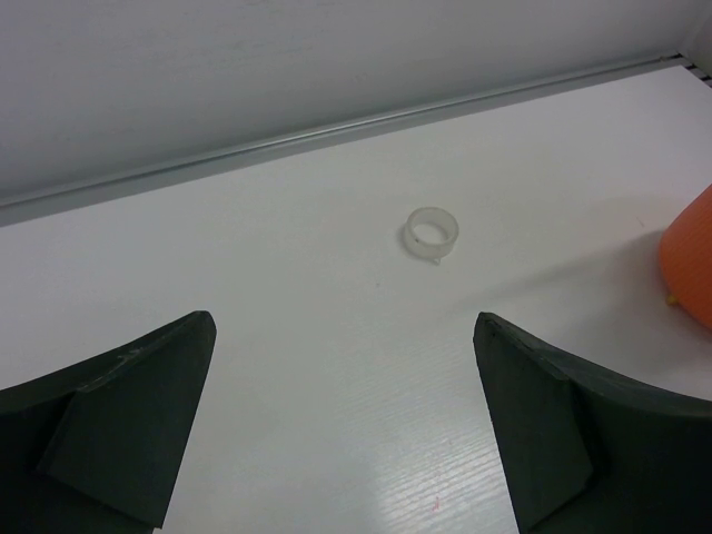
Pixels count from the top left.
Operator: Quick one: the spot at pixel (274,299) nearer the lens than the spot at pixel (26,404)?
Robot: no
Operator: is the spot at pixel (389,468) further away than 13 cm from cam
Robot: yes
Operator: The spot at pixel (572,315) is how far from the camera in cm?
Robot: 39.2
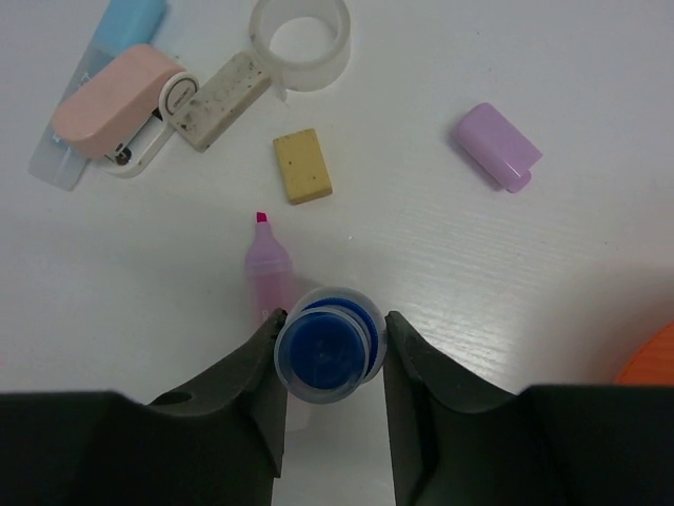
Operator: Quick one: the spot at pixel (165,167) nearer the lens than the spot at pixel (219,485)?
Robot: no
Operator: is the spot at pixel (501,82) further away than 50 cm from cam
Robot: no
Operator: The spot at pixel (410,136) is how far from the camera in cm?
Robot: 21.4
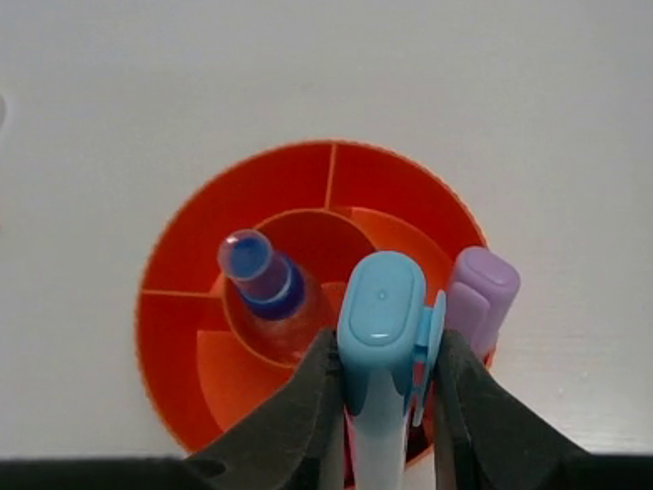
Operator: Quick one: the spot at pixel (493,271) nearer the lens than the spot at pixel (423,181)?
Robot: yes
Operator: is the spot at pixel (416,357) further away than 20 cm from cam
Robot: no
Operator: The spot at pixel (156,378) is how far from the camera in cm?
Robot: 27.4
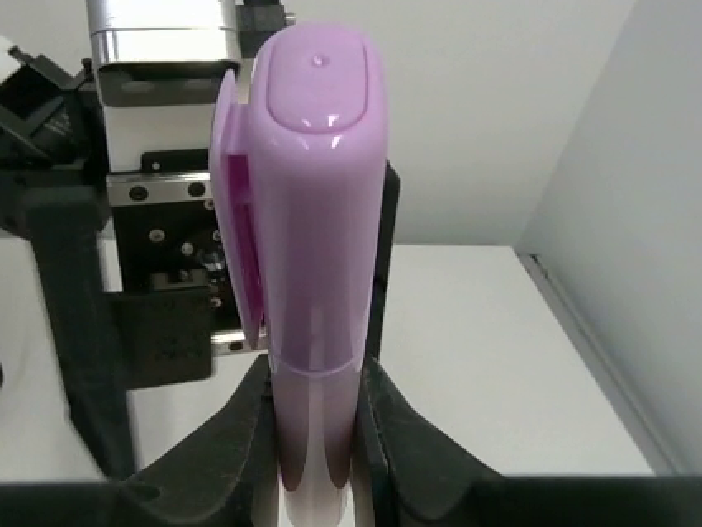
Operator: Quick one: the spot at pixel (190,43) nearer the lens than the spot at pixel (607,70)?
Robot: yes
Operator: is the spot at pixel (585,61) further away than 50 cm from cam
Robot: yes
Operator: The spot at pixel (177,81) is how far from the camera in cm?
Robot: 19.2
